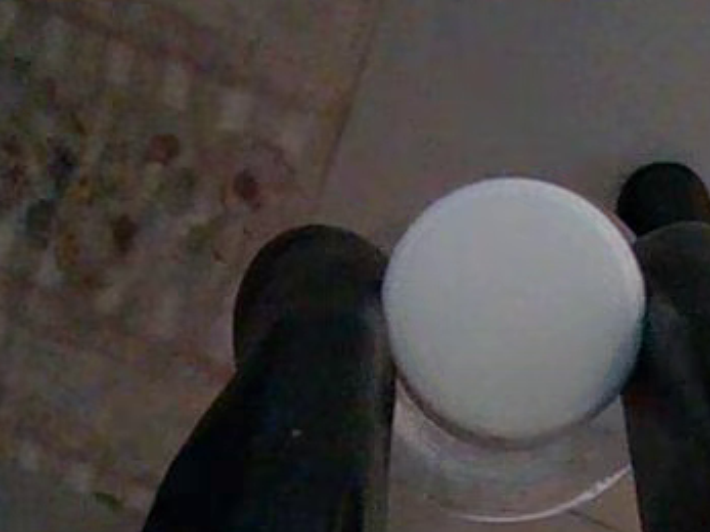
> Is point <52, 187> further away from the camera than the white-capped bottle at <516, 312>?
yep
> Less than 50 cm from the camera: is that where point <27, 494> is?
nope
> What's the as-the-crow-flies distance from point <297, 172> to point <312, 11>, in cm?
12.1 cm
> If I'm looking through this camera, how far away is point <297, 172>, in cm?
64.1 cm
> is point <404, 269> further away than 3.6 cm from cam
yep
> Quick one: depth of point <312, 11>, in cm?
61.8 cm
